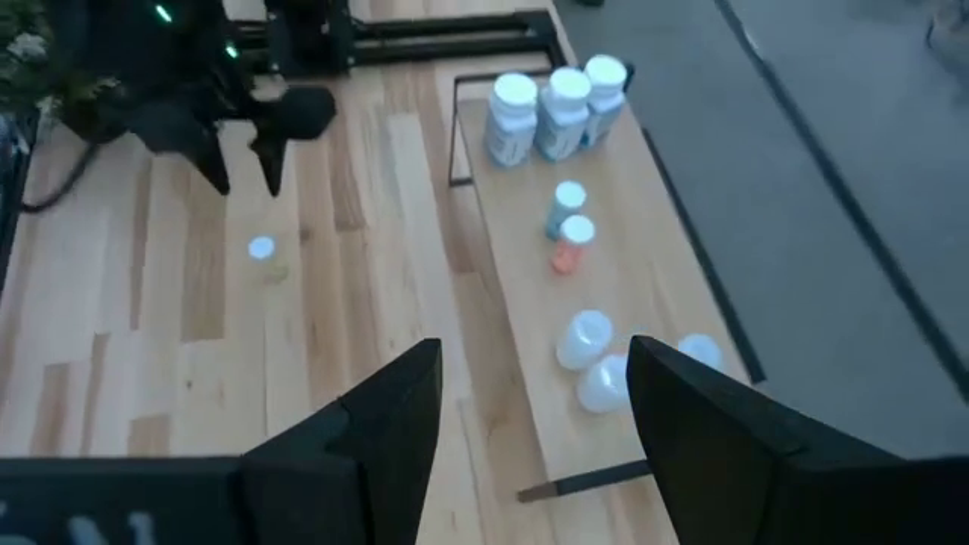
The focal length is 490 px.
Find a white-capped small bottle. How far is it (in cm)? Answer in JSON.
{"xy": [512, 103], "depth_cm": 43.8}
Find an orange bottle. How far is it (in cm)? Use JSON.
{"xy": [577, 233], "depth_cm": 41.1}
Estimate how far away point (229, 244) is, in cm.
59.8
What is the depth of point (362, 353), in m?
0.56
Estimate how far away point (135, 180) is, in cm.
62.5
